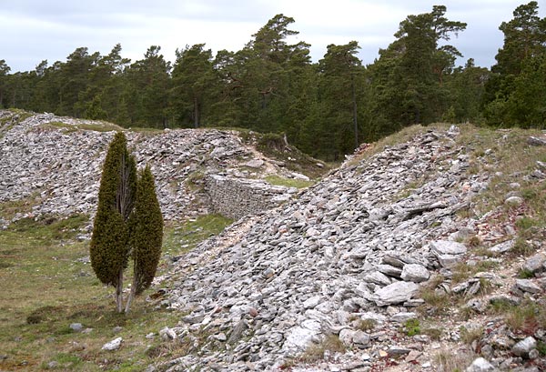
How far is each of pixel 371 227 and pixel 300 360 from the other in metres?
5.48

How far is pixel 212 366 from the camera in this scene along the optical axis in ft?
29.6

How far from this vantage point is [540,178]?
10.4 metres

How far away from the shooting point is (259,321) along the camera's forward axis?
9.90 metres

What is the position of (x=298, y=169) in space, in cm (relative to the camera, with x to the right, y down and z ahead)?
(165, -108, 3028)

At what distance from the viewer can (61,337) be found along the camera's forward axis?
13.8 m

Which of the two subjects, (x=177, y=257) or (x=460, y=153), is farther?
(x=177, y=257)

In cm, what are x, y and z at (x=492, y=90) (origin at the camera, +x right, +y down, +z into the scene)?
(1911, -831, 3991)

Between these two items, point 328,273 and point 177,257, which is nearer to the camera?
point 328,273

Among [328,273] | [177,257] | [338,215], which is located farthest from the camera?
[177,257]

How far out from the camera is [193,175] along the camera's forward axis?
31344 mm

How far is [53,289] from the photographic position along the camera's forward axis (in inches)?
776

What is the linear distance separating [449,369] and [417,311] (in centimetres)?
170

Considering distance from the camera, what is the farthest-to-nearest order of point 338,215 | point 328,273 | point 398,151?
point 398,151, point 338,215, point 328,273

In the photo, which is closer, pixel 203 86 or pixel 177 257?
pixel 177 257

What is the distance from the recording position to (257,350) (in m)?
8.75

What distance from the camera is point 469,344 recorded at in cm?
647

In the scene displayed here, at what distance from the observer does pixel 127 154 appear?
618 inches

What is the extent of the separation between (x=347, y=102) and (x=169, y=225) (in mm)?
20695

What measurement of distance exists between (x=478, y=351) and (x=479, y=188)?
5.89 metres

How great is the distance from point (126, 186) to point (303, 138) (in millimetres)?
28745

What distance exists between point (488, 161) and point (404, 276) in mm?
5889

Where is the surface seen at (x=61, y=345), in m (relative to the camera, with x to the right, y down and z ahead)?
(-6.08, 4.58, 13.19)
